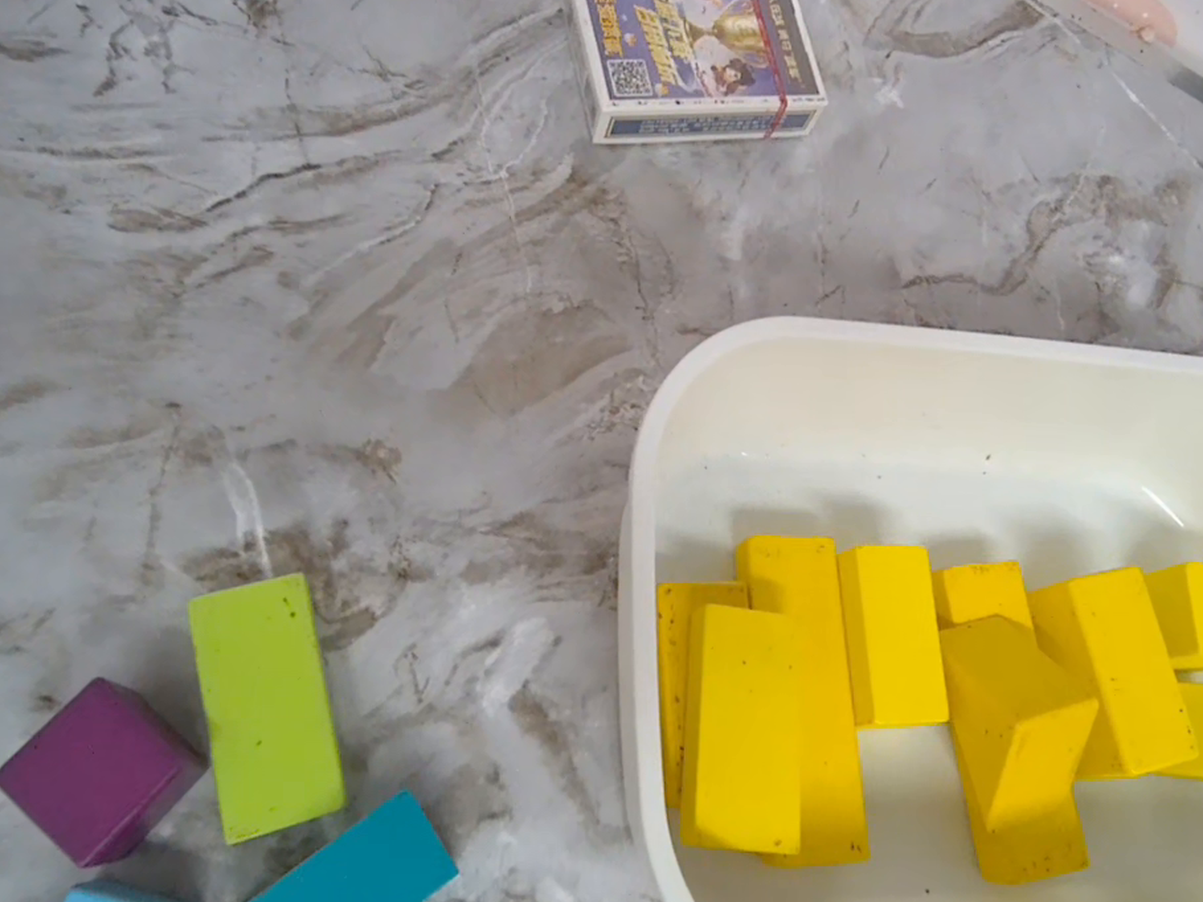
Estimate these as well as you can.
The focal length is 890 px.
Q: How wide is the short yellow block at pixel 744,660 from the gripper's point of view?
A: around 1.2 inches
